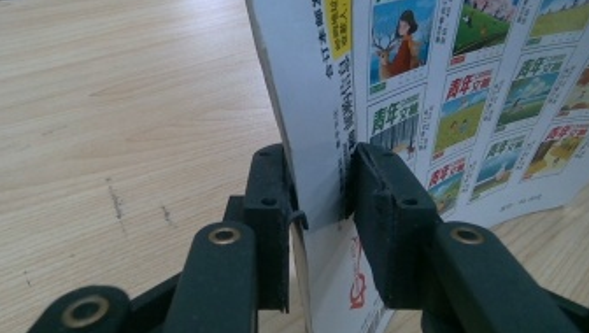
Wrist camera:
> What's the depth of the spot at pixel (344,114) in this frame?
Around 9.0 centimetres.
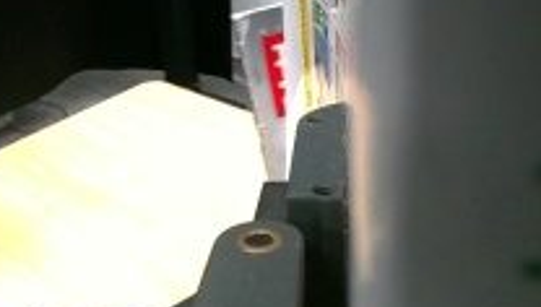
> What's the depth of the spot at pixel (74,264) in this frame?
Around 54.2 centimetres.
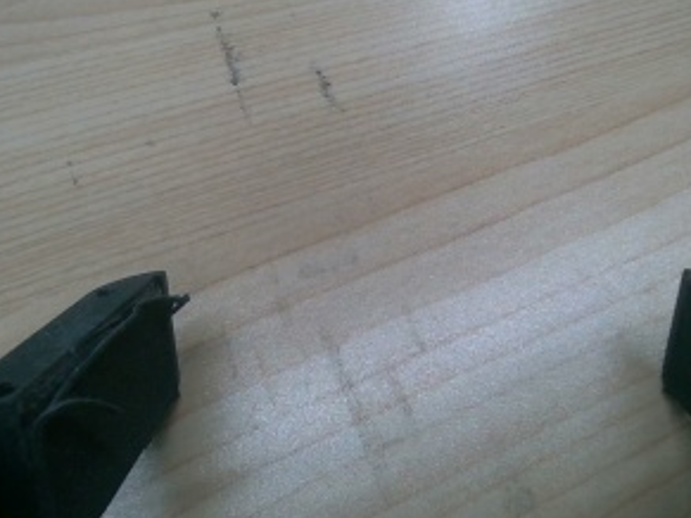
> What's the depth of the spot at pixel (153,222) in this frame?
Around 11.4 centimetres.
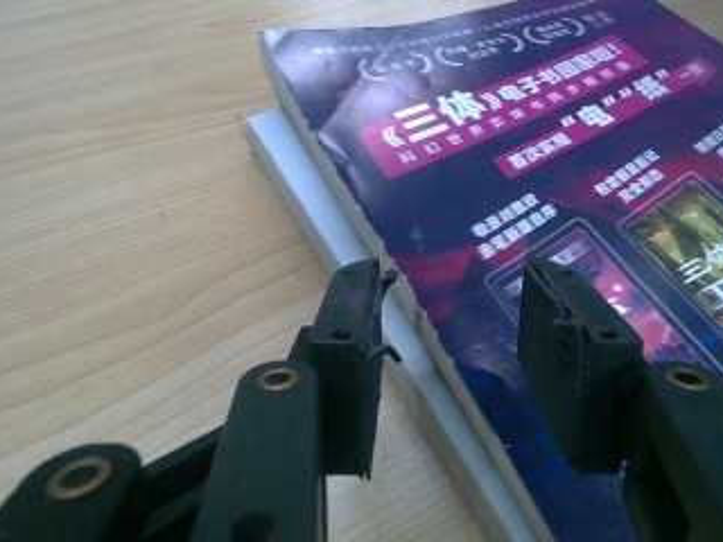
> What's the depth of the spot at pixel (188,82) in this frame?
Around 23.9 centimetres.
